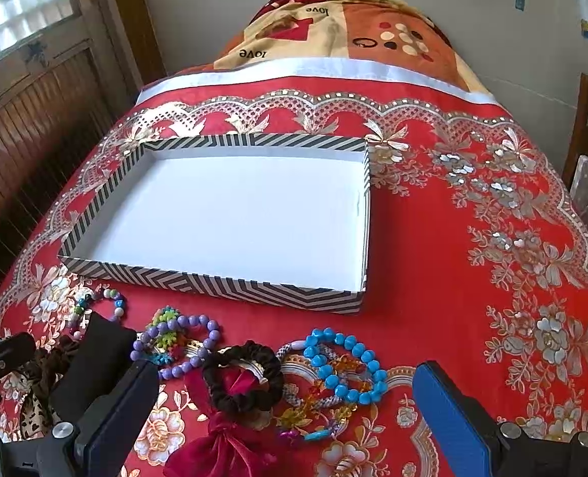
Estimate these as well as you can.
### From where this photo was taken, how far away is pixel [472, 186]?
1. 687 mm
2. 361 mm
2

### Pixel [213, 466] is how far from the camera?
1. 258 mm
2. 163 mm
2

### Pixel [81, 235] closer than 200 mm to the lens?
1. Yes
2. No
2

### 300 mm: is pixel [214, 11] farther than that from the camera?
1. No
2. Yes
2

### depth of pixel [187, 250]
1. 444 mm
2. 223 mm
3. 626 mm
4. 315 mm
4

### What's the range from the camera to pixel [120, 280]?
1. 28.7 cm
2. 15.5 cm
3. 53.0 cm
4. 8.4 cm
1

